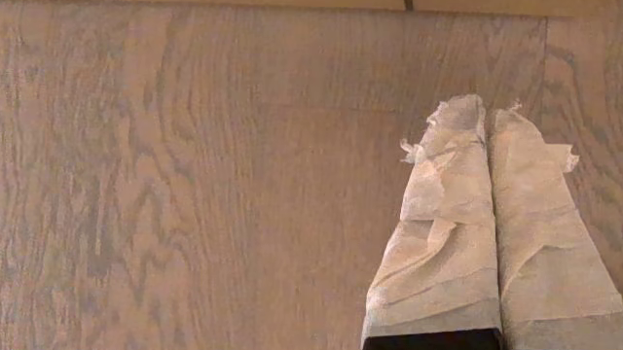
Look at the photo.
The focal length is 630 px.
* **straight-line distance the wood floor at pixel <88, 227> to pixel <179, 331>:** 5 in.
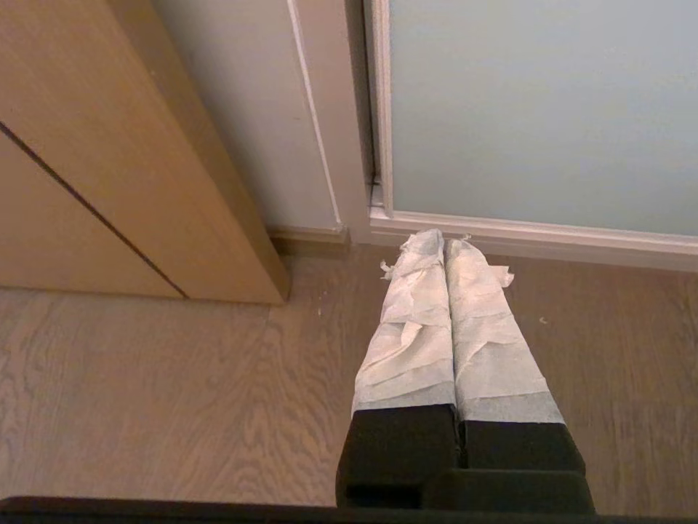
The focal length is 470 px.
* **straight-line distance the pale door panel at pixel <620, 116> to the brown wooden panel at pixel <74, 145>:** 21 in.
